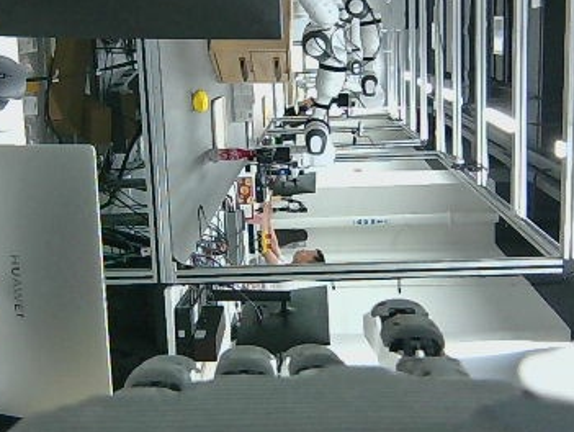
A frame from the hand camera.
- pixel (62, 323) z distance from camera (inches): 33
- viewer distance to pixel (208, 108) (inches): 98
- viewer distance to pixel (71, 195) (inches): 31
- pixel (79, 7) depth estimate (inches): 31
